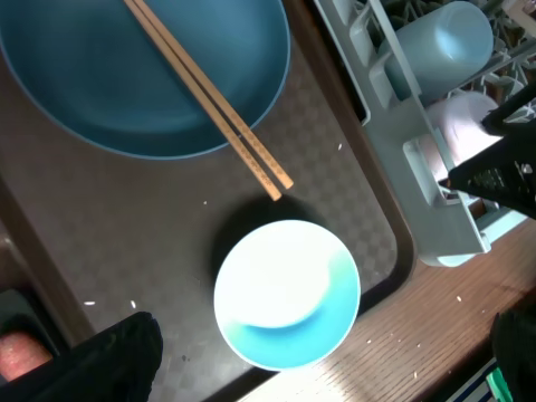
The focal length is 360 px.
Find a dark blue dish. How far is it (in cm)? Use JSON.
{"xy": [94, 74], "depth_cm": 29.8}
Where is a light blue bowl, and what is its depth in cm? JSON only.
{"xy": [285, 347], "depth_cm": 31.5}
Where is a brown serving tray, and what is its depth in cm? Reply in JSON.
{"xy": [124, 225], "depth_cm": 30.0}
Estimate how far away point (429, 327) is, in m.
0.391
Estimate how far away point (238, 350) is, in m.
0.280
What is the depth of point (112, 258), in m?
0.296
